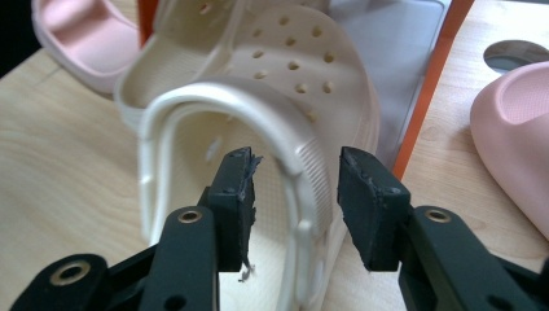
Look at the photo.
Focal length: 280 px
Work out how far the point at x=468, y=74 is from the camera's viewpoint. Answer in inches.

9.5 in

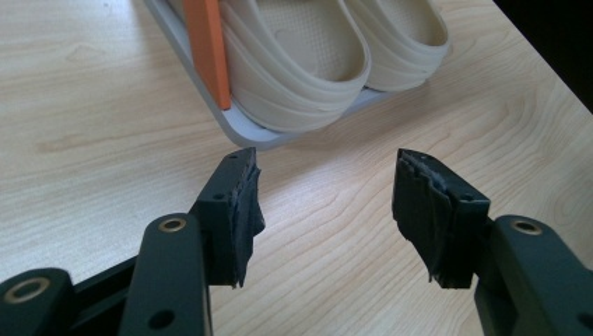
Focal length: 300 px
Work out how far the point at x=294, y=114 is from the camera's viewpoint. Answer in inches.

7.2 in

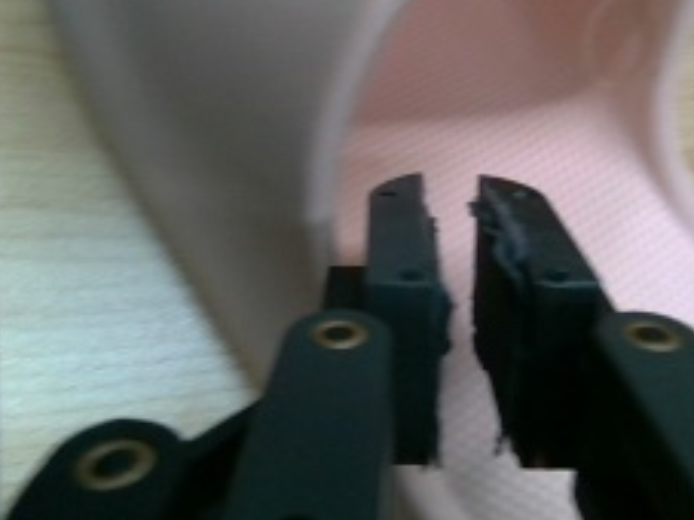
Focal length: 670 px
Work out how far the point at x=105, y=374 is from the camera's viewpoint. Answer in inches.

5.0 in

